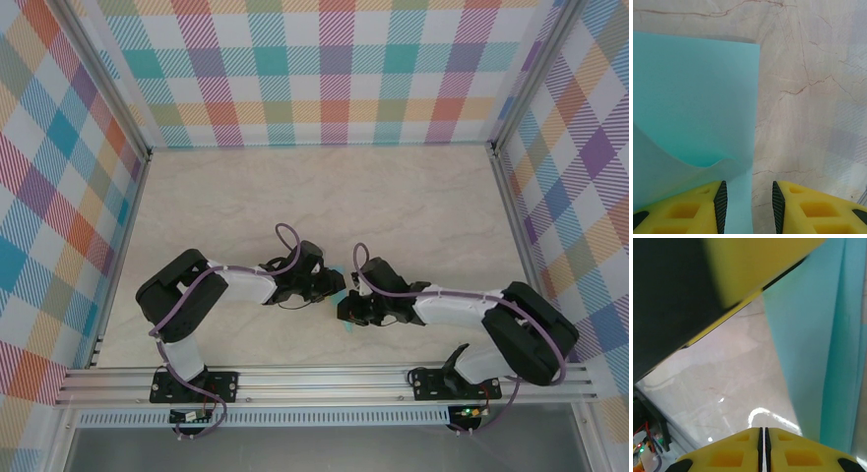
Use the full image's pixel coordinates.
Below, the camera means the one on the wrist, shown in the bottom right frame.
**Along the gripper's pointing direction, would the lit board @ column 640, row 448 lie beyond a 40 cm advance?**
No.

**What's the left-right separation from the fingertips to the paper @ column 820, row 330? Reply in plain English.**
About 2.4 cm right, I think.

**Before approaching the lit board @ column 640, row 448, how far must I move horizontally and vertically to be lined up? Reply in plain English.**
Adjust 23.2 cm left and 24.4 cm down.

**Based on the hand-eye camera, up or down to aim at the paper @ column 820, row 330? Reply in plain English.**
Looks like up.

